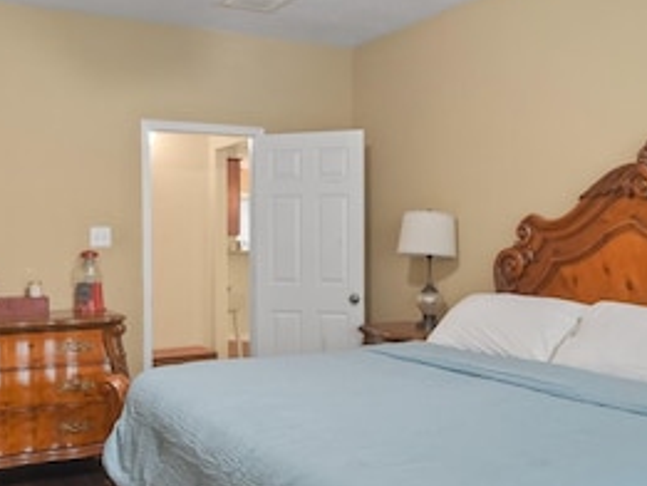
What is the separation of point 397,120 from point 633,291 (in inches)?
80.9

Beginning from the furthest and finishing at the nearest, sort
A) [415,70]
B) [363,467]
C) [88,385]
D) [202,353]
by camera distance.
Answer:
[202,353], [415,70], [88,385], [363,467]

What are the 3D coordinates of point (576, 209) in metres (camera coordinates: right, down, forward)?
(1.20, -0.17, 3.57)

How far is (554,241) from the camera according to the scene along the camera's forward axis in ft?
12.1

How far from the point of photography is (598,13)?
138 inches

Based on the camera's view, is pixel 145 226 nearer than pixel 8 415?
No

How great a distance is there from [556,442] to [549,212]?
2064mm

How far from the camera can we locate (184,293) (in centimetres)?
699

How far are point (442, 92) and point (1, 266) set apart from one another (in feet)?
9.16

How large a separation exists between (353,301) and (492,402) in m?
2.35

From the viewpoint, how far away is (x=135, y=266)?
14.7 ft

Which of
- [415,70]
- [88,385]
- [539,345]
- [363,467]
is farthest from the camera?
[415,70]

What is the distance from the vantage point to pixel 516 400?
2413mm

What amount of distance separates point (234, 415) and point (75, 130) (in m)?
2.68

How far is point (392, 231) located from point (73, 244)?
2.07m

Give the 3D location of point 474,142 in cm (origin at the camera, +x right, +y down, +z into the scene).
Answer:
(86, -58, 425)

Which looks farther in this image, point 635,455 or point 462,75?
point 462,75

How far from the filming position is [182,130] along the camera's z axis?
4.66 m

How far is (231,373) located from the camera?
2729mm

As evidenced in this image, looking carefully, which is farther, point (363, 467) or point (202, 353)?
point (202, 353)

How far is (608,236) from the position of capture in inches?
135

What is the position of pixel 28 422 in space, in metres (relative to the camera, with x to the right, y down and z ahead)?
(-1.55, 0.94, 3.77)

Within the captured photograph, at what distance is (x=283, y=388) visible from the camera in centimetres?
254
